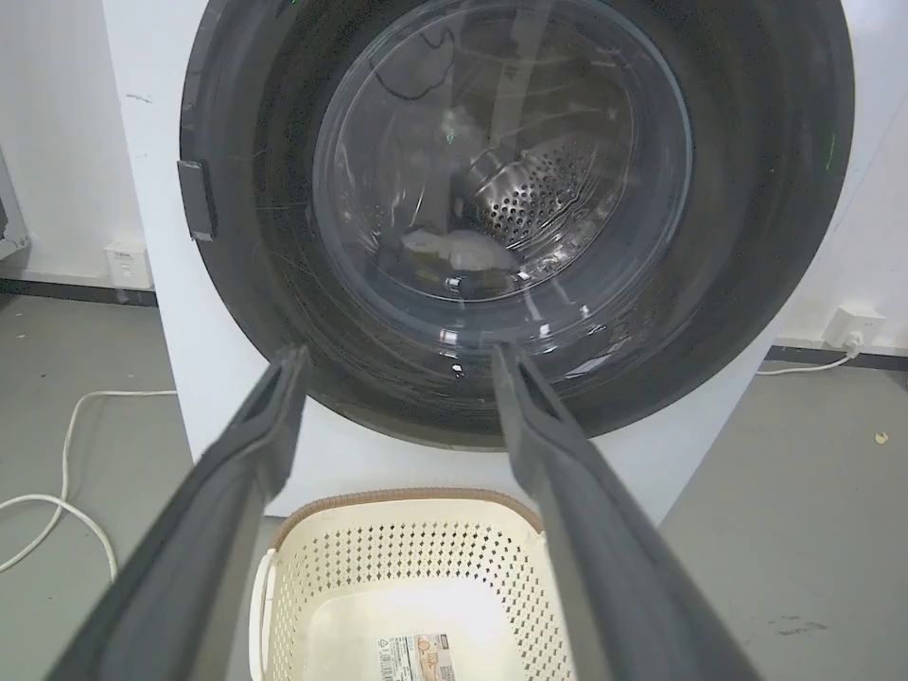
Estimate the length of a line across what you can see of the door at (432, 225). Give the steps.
Actual span ≈ 48.7 cm
Edges: (187, 225), (828, 225)
Apparent span = 828 − 187 = 641 px
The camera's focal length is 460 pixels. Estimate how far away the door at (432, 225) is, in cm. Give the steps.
Depth = focal length × actual span ÷ apparent span = 460 × 48.7 ÷ 641 = 34.9 cm
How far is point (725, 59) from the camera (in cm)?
29.9
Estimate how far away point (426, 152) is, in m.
0.41
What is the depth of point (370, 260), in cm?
45.1
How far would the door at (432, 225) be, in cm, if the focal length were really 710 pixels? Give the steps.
Depth = focal length × actual span ÷ apparent span = 710 × 48.7 ÷ 641 = 53.9 cm
